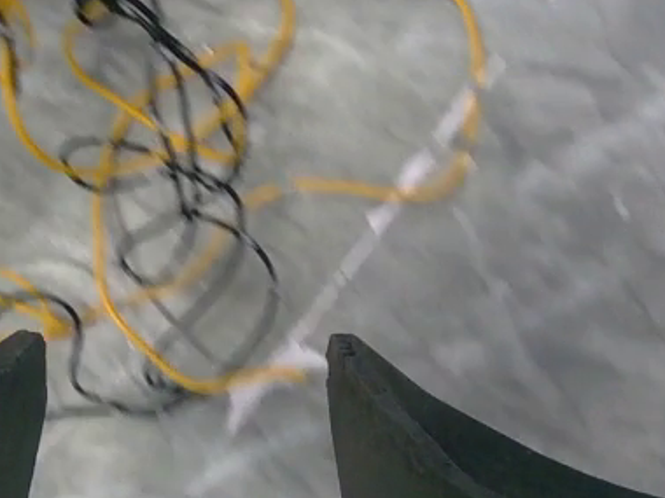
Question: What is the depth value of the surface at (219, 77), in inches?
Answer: Approx. 7.5 in

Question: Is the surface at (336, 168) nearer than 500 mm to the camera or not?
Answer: Yes

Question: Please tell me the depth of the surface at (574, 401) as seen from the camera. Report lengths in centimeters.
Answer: Approx. 19.3 cm

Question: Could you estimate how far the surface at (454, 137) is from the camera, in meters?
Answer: Approx. 0.189 m

